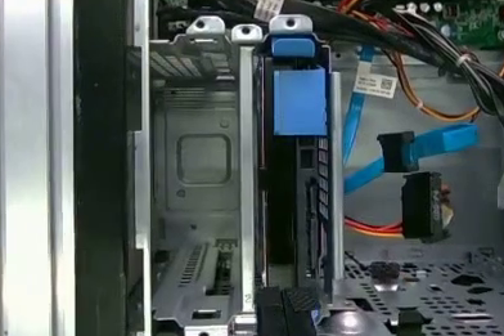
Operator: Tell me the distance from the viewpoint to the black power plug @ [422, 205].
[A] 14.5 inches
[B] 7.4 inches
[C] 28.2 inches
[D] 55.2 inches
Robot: [B] 7.4 inches
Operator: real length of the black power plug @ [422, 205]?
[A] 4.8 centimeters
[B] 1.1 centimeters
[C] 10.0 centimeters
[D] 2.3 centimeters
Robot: [D] 2.3 centimeters
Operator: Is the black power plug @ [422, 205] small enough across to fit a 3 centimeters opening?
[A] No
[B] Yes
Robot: [B] Yes
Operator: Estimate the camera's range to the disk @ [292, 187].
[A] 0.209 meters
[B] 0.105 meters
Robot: [A] 0.209 meters
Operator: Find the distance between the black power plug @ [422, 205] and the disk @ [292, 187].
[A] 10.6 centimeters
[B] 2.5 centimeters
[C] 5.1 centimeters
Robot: [C] 5.1 centimeters
